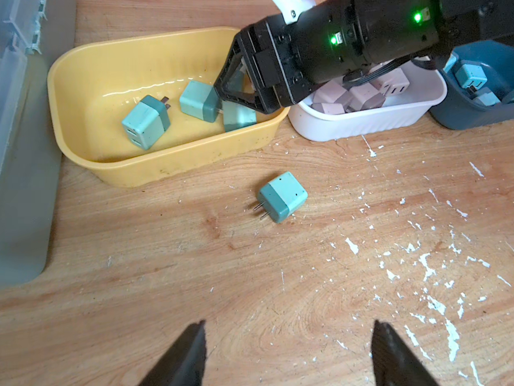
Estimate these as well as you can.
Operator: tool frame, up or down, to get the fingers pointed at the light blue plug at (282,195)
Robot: It's down in the gripper's frame.
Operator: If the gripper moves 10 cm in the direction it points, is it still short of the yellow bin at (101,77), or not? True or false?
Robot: true
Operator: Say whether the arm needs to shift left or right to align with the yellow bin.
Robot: Left, as far as I can tell.
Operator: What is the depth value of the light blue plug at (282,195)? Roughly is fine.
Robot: It's roughly 31 cm from the lens.
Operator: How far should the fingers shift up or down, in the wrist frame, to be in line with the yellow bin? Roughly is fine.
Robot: Roughly 4 cm up.
